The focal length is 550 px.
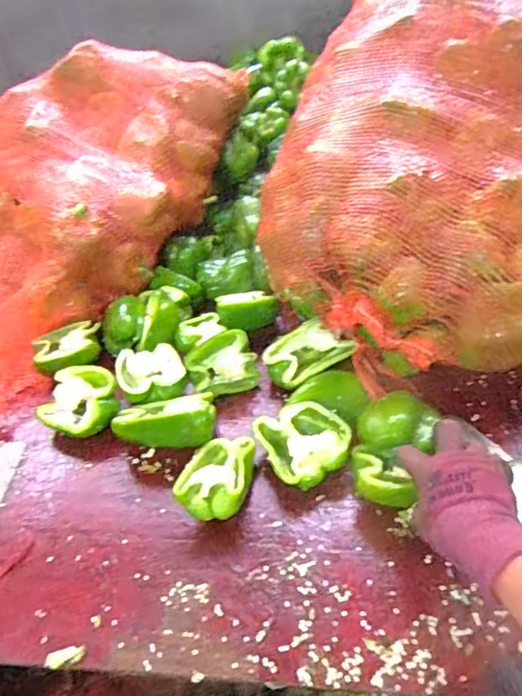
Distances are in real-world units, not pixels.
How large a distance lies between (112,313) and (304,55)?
0.625 metres

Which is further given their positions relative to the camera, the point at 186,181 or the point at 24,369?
the point at 186,181

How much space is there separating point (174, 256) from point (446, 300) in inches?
18.81

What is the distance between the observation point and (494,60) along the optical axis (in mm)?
660

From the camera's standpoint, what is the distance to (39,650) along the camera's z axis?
19.38 inches

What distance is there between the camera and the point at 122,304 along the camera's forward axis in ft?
2.671

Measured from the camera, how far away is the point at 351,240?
59.8 centimetres

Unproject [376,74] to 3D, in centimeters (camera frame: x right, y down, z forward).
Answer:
(14.9, -35.1, 70.0)

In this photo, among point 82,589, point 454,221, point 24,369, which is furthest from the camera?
point 24,369

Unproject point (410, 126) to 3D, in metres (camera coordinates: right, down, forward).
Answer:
(0.174, -0.258, 0.635)

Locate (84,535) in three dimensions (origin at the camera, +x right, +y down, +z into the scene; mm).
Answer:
(-189, 201, 588)

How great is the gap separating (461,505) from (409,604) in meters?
0.123

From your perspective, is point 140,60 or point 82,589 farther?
point 140,60

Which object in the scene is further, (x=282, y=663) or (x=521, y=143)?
(x=521, y=143)

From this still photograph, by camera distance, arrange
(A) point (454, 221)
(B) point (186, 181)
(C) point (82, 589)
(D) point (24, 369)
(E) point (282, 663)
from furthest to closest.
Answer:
(B) point (186, 181)
(D) point (24, 369)
(A) point (454, 221)
(C) point (82, 589)
(E) point (282, 663)

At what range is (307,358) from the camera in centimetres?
76.5

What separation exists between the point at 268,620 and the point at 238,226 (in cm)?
62.1

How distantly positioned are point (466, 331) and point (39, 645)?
1.746 feet

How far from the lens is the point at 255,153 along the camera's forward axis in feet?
3.283

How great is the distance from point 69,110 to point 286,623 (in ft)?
2.706

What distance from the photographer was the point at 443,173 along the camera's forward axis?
616 mm

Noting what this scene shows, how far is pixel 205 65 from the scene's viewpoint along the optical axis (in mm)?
927

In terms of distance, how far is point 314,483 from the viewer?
1.907ft
